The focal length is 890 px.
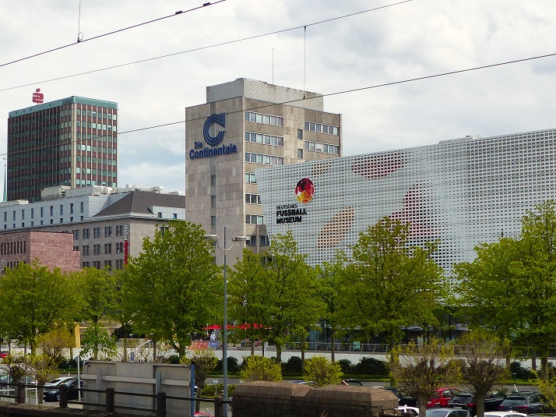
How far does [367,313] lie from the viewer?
63.8 metres

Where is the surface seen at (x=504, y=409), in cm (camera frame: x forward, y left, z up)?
(4804, -1200, -1069)

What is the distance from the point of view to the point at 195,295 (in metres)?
60.9

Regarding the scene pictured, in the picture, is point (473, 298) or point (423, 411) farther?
point (473, 298)

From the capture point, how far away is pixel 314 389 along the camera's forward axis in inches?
759

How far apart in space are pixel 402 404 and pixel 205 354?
765 inches

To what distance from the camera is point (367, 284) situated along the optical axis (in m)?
64.0

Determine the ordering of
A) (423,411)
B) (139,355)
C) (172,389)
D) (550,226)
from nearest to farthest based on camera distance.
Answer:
(172,389) → (423,411) → (550,226) → (139,355)

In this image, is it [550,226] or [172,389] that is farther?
[550,226]

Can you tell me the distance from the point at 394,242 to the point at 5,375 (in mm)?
28828

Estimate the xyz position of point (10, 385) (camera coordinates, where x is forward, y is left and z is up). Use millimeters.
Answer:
(25877, 7872, -5206)

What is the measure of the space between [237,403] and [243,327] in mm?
52983

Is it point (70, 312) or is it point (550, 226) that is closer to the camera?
point (550, 226)

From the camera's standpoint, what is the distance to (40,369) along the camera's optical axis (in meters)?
52.3

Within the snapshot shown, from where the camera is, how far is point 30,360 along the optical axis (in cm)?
5803

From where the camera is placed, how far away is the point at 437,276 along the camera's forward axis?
66.1 metres

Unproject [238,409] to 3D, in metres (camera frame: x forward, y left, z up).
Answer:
(20.62, 0.91, -4.66)

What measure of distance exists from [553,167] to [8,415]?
210ft

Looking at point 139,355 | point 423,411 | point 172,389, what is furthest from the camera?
point 139,355

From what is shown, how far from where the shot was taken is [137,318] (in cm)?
6276

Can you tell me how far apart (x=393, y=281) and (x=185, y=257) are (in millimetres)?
14863

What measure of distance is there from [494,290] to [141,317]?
24.1 meters

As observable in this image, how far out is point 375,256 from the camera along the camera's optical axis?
6515 centimetres
